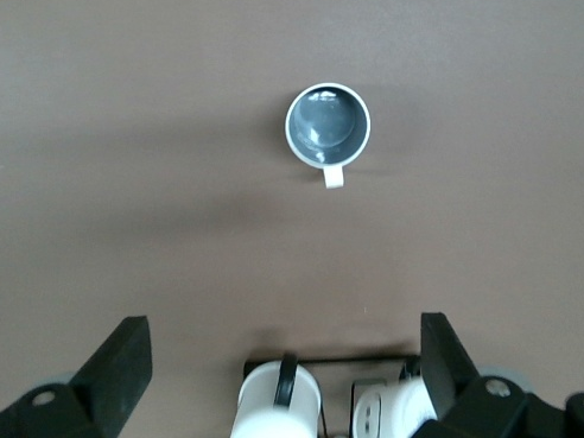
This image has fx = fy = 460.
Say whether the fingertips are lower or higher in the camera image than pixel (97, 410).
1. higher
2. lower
1

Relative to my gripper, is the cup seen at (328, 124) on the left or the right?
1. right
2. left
1

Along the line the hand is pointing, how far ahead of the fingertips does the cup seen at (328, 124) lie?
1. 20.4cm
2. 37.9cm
2

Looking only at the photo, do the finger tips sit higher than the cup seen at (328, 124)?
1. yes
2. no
2

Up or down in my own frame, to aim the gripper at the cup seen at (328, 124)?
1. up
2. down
1

